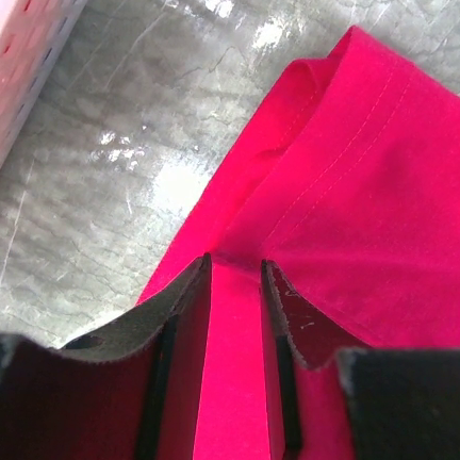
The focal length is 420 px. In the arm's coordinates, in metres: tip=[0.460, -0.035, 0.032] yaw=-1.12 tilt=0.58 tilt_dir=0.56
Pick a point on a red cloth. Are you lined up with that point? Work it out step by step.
Red cloth: pixel (406, 215)
Going straight down, the gripper lands at: (237, 258)
Error right in the picture: about 0.060 m
Error up in the picture: about 0.020 m
Picture right, in the arm's axes = (cos(yaw), sin(yaw)) = (cos(-1.12), sin(-1.12)) = (0.436, -0.900)
Picture up, in the arm's axes = (-sin(yaw), cos(yaw)) = (0.900, 0.436)
Move = error right * picture right + error up * picture up = 0.060 * (0.436, -0.900) + 0.020 * (0.900, 0.436) = (0.044, -0.045) m
New position = tip + move = (0.460, -0.035) + (0.044, -0.045) = (0.504, -0.080) m
Length of the move = sqrt(0.044^2 + (-0.045)^2) = 0.063 m
Lined up (within 0.02 m)? 0.063 >= 0.02, so no
